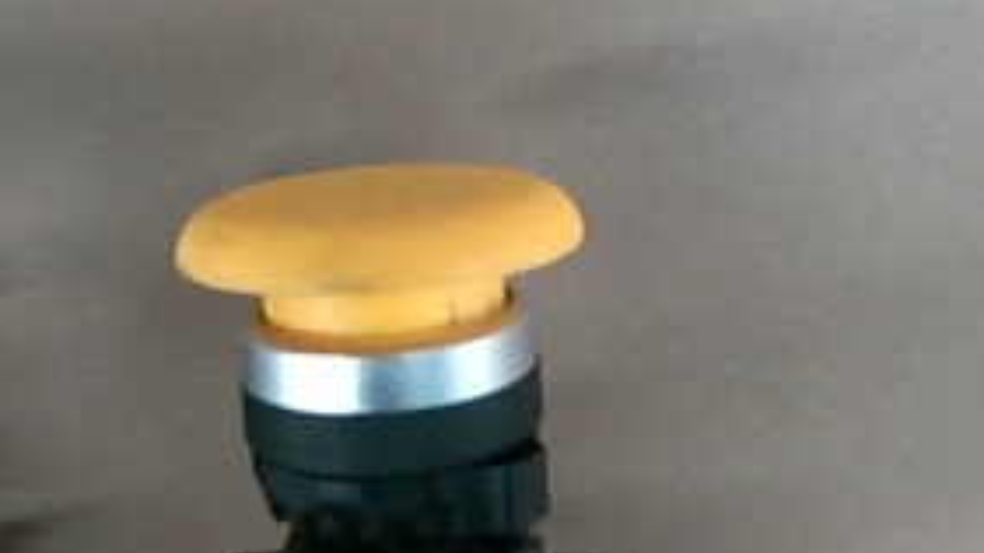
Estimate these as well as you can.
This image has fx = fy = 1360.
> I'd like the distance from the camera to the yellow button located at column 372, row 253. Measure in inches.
4.9 in
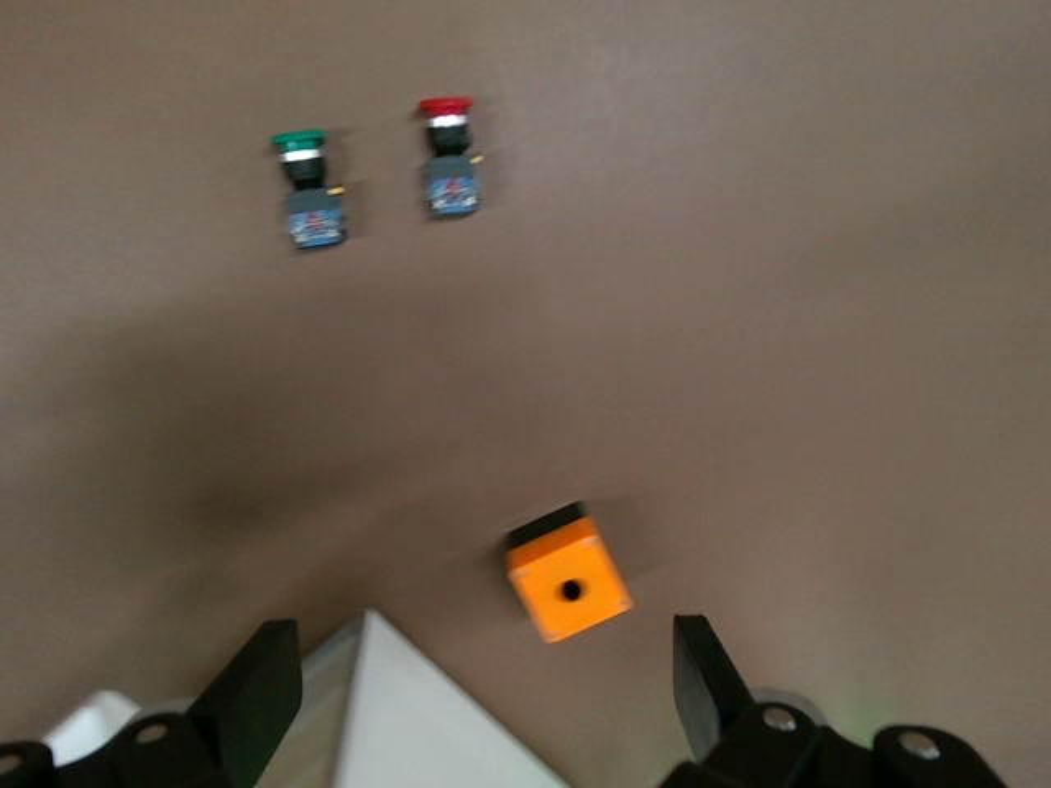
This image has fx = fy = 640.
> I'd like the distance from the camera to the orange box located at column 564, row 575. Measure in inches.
19.9 in
